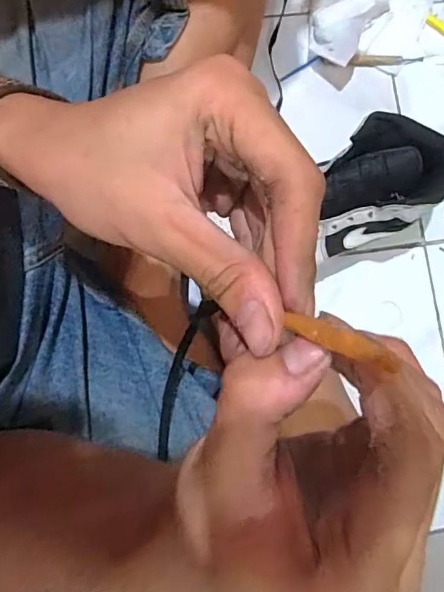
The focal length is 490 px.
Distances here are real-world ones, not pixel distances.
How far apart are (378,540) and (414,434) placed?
1.14 inches

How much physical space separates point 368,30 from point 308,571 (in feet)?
1.859

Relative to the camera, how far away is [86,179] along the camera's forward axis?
168 mm

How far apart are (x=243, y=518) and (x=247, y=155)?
4.41 inches

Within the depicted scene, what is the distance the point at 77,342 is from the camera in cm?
43.6

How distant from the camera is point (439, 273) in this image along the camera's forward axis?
0.543 m

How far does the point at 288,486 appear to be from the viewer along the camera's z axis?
171mm

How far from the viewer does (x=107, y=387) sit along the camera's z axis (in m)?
0.437

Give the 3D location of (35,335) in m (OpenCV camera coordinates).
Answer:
(-0.141, 0.023, 0.412)

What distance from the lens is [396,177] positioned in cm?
44.2

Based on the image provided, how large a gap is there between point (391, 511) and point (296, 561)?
0.032m

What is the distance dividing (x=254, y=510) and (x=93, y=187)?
0.375 ft

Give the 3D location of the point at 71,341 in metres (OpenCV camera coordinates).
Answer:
(-0.120, 0.030, 0.435)

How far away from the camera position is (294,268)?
0.505ft

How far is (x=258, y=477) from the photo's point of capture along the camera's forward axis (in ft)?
0.547

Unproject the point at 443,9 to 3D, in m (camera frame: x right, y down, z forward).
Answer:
(0.276, -0.357, 0.529)

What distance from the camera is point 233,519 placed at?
0.561ft
